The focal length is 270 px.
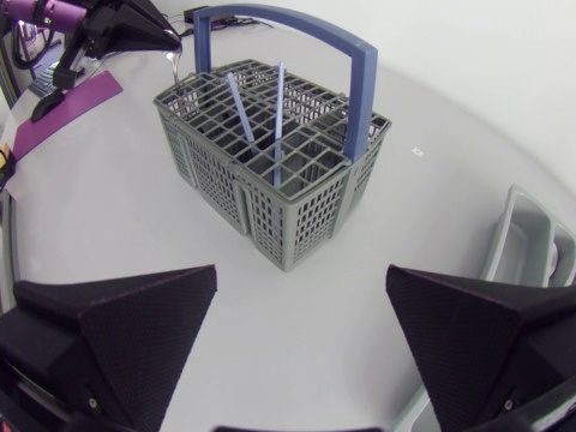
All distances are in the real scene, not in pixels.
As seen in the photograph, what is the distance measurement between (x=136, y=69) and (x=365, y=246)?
2.458 ft

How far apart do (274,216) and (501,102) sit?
58.7 centimetres

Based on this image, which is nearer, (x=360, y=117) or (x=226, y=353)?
(x=360, y=117)

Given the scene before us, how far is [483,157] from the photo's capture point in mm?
407

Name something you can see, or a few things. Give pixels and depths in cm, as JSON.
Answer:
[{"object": "basket", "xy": [280, 156], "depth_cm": 21.1}]

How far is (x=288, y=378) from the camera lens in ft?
0.706

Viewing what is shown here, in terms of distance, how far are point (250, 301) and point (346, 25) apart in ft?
2.412

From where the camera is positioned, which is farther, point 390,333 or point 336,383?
point 390,333

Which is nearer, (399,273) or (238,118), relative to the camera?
(399,273)

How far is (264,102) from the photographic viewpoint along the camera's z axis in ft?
0.806

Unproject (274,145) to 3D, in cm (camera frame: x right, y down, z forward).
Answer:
(-1.1, -5.5, 21.0)

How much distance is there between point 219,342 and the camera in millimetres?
233

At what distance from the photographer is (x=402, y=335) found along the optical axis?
237 millimetres

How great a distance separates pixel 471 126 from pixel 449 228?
31.7 cm

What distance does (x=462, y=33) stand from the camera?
0.405 metres

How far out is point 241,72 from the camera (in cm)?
29.3

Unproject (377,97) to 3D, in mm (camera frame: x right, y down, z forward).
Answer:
(182, -242, 502)

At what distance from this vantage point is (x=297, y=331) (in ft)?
0.795
